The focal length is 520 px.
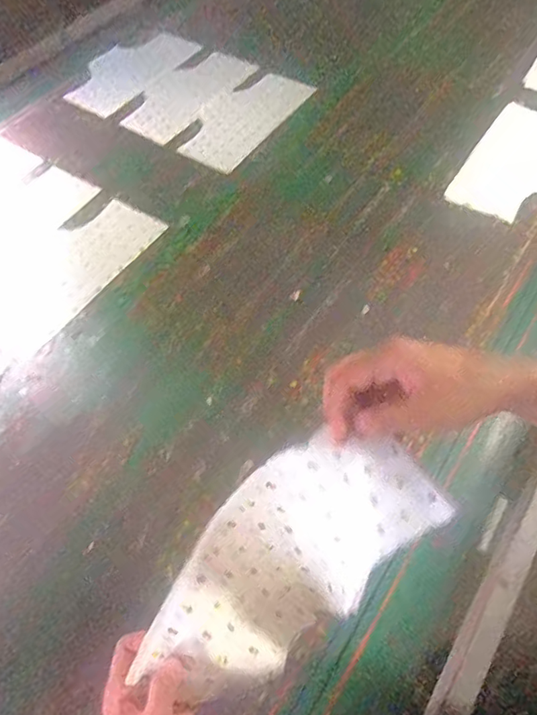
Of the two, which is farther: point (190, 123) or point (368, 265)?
point (190, 123)

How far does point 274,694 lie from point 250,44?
1594 mm

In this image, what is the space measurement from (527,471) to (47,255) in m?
0.822

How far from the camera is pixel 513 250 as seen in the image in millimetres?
872

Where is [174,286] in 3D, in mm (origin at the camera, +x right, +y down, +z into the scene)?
(-151, -114, 835)

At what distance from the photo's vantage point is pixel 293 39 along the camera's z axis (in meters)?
1.440

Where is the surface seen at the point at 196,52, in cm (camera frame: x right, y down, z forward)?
(-18.0, -76.2, 129.2)

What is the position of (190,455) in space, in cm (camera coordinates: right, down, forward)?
(-10.3, 12.9, 68.4)

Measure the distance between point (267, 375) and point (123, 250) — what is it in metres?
0.351

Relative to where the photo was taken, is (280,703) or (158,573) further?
(158,573)

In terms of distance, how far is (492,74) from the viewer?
3.720ft

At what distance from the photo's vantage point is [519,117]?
1122mm

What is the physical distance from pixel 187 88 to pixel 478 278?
0.795m

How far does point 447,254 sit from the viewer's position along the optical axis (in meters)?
0.866

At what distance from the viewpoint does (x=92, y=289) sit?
33.29 inches

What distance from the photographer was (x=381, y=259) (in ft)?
2.855

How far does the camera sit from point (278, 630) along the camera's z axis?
0.481 meters

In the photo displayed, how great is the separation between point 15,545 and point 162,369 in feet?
0.941

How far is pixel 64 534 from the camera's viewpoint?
24.67 inches

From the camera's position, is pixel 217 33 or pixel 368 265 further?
pixel 217 33

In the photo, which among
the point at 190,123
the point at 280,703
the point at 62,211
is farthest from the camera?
the point at 190,123

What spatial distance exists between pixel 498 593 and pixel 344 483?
32.4 centimetres

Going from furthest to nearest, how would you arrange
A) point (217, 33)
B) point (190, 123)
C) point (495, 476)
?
point (217, 33) > point (190, 123) > point (495, 476)
